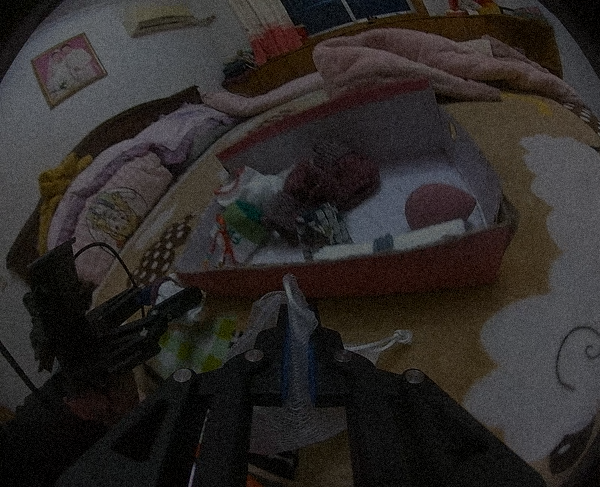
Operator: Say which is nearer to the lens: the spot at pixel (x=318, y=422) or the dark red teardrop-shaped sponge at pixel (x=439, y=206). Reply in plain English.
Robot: The spot at pixel (x=318, y=422) is closer to the camera.
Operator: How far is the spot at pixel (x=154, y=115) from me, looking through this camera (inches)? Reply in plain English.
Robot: It's 52.2 inches away.
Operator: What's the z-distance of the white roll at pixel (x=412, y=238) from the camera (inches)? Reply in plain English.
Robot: It's about 5.0 inches away.
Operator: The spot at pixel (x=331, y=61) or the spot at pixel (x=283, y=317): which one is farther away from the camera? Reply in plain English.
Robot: The spot at pixel (x=331, y=61) is further.
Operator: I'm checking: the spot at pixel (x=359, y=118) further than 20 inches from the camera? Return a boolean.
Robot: False
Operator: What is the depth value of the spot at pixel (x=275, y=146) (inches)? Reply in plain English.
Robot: Its depth is about 10.0 inches.
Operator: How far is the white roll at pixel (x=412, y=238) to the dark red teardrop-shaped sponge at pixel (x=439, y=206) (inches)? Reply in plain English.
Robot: I get 1.3 inches.
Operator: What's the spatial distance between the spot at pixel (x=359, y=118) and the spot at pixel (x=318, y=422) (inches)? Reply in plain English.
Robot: Roughly 9.9 inches in a straight line.
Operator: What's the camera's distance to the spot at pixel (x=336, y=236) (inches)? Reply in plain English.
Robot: Somewhere near 6.8 inches.
